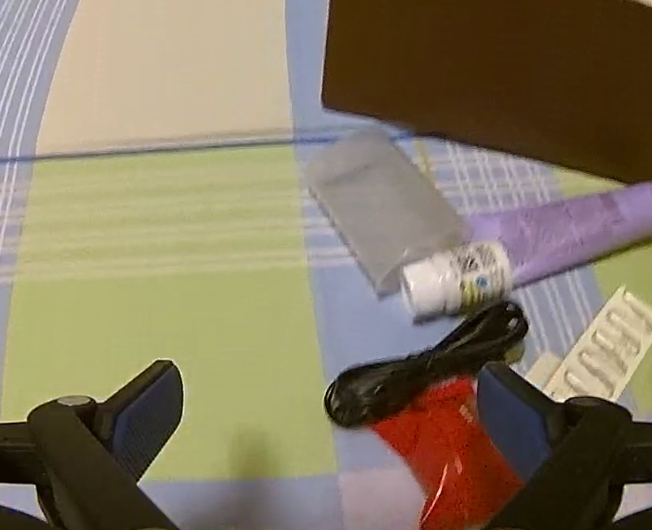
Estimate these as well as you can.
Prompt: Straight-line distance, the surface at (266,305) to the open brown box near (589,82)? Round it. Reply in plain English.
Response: roughly 7 inches

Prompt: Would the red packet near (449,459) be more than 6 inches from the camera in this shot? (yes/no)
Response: yes

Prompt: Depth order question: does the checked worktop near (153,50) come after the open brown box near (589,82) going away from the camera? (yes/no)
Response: yes

